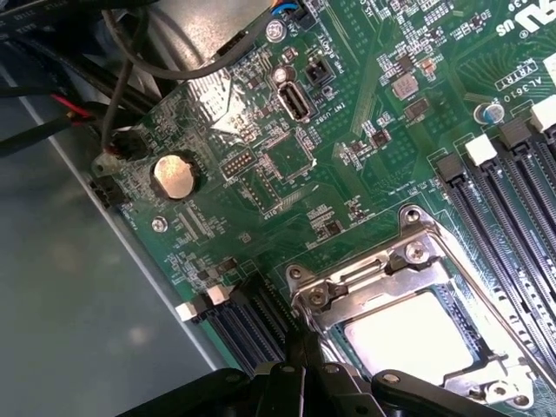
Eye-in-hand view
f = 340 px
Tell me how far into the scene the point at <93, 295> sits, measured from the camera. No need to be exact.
approximately 142 mm
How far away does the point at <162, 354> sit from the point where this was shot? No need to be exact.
approximately 156 mm
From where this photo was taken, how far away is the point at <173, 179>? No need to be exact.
approximately 153 mm
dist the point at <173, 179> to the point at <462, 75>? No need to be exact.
approximately 121 mm
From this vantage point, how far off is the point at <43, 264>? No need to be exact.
approximately 131 mm
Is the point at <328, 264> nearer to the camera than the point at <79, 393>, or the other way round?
the point at <79, 393>
